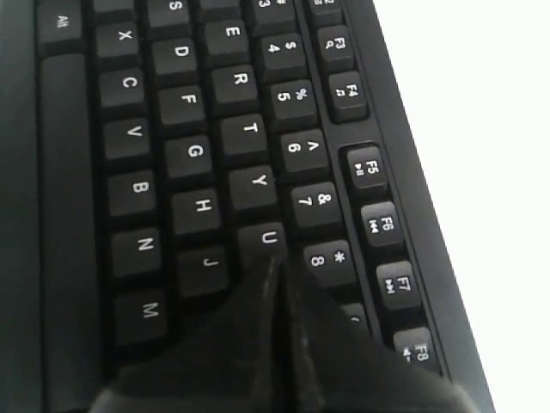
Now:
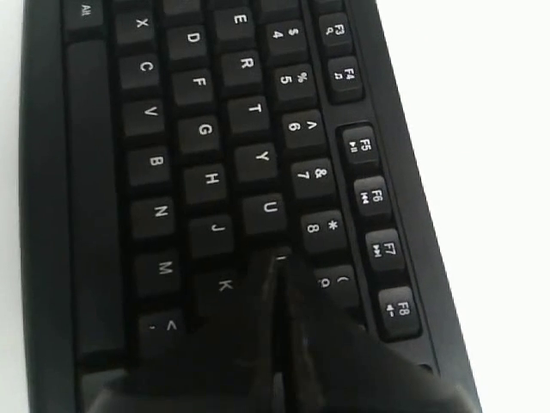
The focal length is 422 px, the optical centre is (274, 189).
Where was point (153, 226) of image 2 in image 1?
[136, 262]
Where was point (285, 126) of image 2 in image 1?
[284, 147]
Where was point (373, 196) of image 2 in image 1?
[383, 224]
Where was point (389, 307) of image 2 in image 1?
[406, 352]
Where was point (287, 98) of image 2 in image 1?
[285, 117]
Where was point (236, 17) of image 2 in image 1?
[228, 30]
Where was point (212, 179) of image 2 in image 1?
[204, 206]
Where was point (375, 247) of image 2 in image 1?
[388, 282]
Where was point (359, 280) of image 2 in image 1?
[371, 320]
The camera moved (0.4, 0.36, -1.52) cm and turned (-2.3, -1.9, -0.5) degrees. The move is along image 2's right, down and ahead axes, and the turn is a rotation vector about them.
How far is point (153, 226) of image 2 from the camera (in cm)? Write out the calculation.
Same point in image 1: (136, 262)
Lens distortion: small
Without the rotation = (136, 262) rotated by (2.3, 1.9, 0.5) degrees = (152, 243)
Disparity in y = 243 - 226 = 17 px
Pixels from centre = 243 - 189 = 54 px
Depth = (focal length * move down - pixels from centre * move ahead) / disparity = (422 * 0.36 - 54 * (-1.52)) / 17 = (151.92 - (-82.08)) / 17 = 234 / 17 = 13.8 cm
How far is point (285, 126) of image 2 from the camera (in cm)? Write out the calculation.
Same point in image 1: (284, 147)
Lens distortion: small
Without the rotation = (284, 147) rotated by (2.3, 1.9, 0.5) degrees = (299, 130)
Disparity in x = 299 - 285 = 14 px
Pixels from centre = 299 - 274 = 25 px
Depth = (focal length * move right - pixels from centre * move ahead) / disparity = (422 * 0.4 - 25 * (-1.52)) / 14 = (168.8 - (-38)) / 14 = 206.8 / 14 = 14.8 cm
